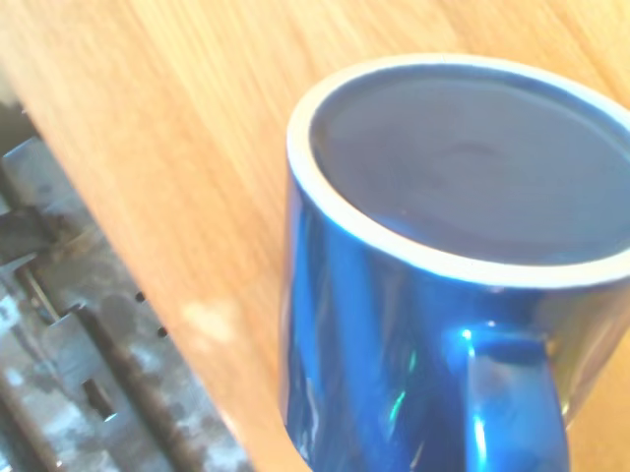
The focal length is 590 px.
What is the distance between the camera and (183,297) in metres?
0.20

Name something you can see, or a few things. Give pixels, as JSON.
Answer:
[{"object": "mug", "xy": [444, 265]}]
